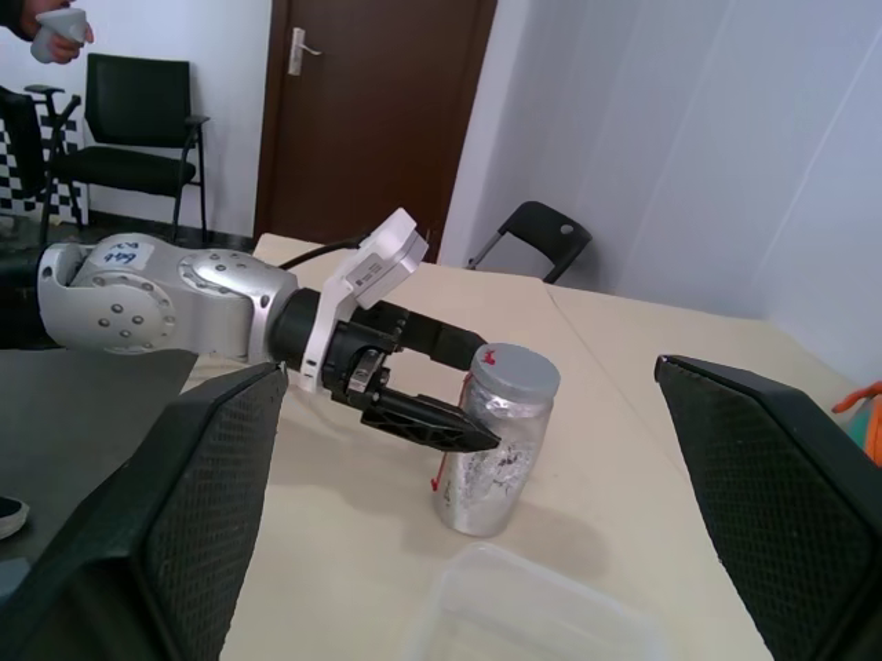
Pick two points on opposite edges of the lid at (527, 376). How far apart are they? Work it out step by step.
True size ≈ 4.8 cm
Opposite edges: (475, 359), (558, 387)
Size in pixels = √((558 - 475)² + (387 - 359)²) = 88 px
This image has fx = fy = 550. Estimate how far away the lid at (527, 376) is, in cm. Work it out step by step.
Depth = focal length · true size / size in pixels = 550 · 4.8 / 88 = 30.0 cm
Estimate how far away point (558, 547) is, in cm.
32.9
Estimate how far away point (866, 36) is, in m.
0.741
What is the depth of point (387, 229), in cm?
26.9
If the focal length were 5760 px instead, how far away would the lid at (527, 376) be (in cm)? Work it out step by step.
Depth = focal length · true size / size in pixels = 5760 · 4.8 / 88 = 314.2 cm
